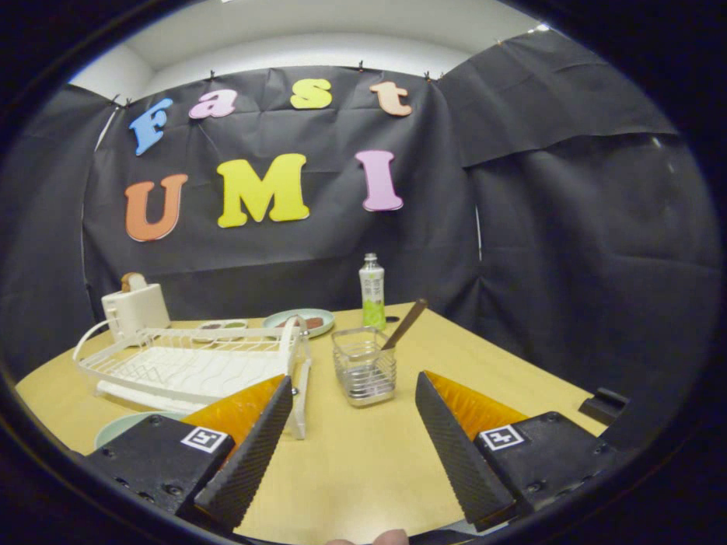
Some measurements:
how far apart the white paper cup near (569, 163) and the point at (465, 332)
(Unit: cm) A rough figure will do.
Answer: not visible
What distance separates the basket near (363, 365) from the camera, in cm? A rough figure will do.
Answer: 31 centimetres
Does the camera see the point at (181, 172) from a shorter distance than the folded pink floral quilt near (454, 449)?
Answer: not in the image
